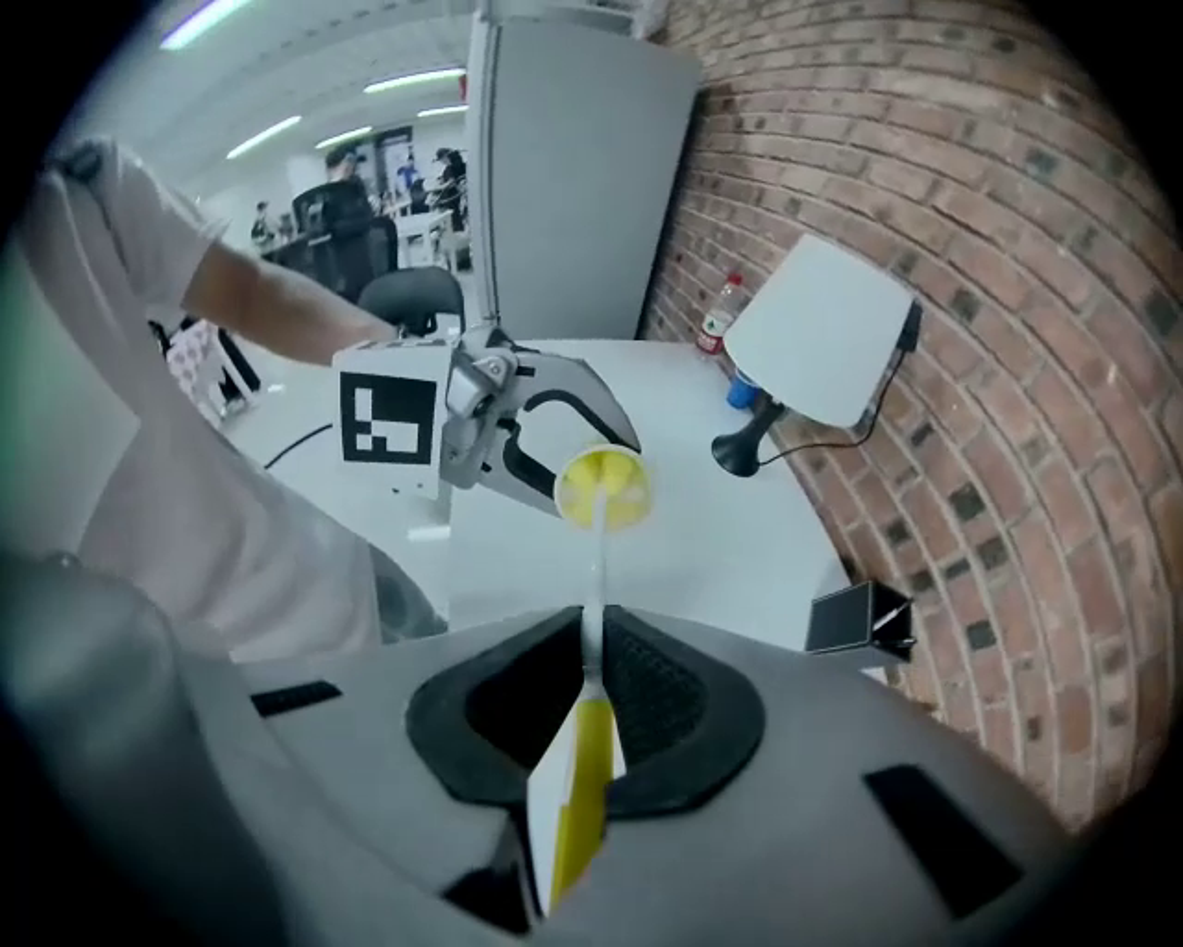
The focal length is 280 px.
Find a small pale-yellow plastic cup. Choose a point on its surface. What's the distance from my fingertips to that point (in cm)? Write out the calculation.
Where the fingertips would meet: pixel (578, 599), depth ≈ 10.7 cm
Small pale-yellow plastic cup: pixel (614, 468), depth ≈ 20.0 cm
Forward = object depth − fingertip depth = 20.0 − 10.7 = 9.3 cm
Right of the fingertips ≈ 2.1 cm
Down from the fingertips ≈ -5.3 cm
Distance = √(forward² + right² + down²) = √(9.3² + 2.1² + (-5.3)²) = 10.9 cm
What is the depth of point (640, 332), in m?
1.056
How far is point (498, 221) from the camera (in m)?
0.565
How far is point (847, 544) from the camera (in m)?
0.377
